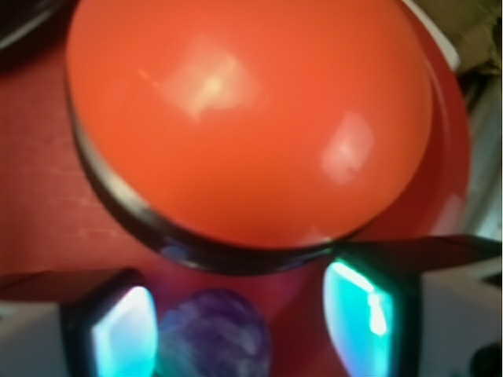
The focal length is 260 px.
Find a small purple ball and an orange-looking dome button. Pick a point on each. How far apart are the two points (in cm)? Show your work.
Small purple ball: pixel (214, 334), depth ≈ 5.4 cm
Orange-looking dome button: pixel (244, 118), depth ≈ 4.3 cm
Offset across the image ≈ 4.3 cm
Depth offset = 5.4 − 4.3 = 1.1 cm
Total distance = √(offset across the image² + depth offset²) = √(4.3² + 1.1²) = 4.4 cm
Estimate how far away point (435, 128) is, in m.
0.072
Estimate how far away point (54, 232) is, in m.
0.067
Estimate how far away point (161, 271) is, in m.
0.070
